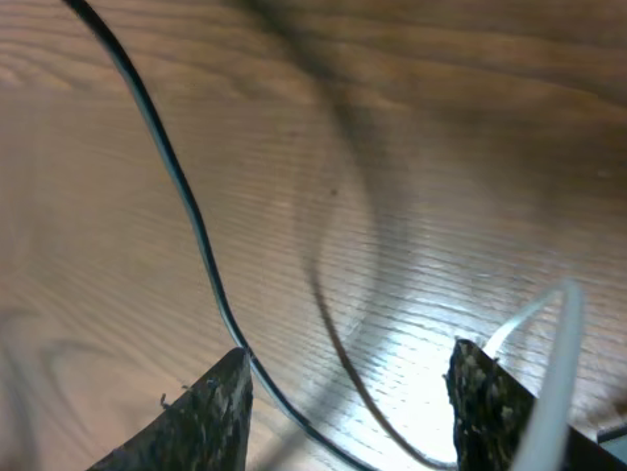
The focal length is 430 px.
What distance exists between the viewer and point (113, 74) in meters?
0.298

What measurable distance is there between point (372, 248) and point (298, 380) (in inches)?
3.16

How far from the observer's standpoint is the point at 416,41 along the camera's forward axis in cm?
18.3

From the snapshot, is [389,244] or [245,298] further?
[245,298]

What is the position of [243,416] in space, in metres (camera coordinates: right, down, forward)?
(-0.014, 0.036, 0.085)

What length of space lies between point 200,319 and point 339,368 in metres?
0.094

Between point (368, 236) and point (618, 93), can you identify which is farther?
point (368, 236)

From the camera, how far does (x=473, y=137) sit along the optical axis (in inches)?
6.71

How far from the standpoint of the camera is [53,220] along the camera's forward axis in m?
0.342

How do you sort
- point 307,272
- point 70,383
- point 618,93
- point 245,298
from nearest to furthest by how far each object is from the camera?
point 618,93 → point 307,272 → point 245,298 → point 70,383

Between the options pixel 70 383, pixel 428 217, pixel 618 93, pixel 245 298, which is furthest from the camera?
pixel 70 383

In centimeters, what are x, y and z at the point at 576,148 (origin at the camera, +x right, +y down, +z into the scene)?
(9.7, -3.2, 15.1)

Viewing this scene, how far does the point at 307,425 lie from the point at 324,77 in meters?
0.174

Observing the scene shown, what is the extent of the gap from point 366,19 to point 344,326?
0.473 ft

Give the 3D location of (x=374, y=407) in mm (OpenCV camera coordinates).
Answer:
(29, 79, 197)

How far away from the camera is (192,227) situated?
0.259 metres

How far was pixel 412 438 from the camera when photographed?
0.613 ft

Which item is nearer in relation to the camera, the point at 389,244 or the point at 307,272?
the point at 389,244

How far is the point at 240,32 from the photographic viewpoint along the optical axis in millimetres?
237

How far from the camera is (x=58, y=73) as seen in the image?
0.336 m

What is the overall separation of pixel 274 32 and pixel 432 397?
7.68 inches

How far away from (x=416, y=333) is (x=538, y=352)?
4.9 centimetres

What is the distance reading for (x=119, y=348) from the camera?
301mm
